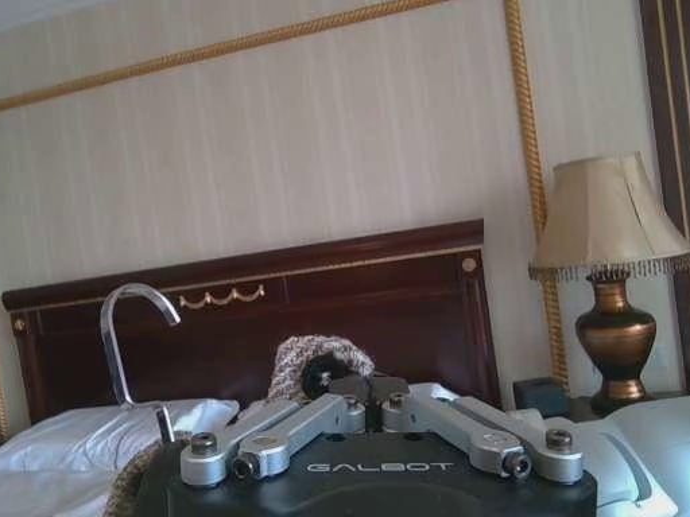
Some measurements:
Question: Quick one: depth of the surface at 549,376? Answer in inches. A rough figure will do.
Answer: 66 inches

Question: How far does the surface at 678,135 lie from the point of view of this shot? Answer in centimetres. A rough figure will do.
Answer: 168 centimetres

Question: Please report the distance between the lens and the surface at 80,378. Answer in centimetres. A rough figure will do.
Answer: 214 centimetres

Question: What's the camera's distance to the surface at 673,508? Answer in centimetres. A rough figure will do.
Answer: 40 centimetres

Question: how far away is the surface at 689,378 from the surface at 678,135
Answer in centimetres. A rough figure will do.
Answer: 78 centimetres

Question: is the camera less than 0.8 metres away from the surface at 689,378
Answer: no

